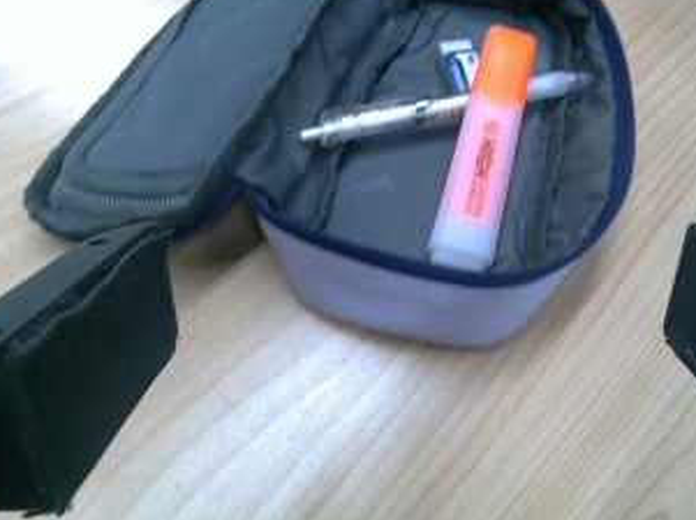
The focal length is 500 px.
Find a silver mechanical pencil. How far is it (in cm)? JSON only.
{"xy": [431, 109], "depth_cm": 22.9}
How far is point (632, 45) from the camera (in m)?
0.299
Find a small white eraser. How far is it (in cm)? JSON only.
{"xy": [461, 63], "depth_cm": 25.5}
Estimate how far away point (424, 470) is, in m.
0.171
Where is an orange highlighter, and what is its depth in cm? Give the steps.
Pixel: (484, 144)
Endpoints: (459, 142), (513, 155)
Apparent size = √((513 − 459)² + (155 − 142)²) = 56 px
Physical size ≈ 2.3 cm
Depth = focal length × physical size / apparent size = 500 × 2.3 / 56 = 20.5 cm
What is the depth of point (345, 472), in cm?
16.9
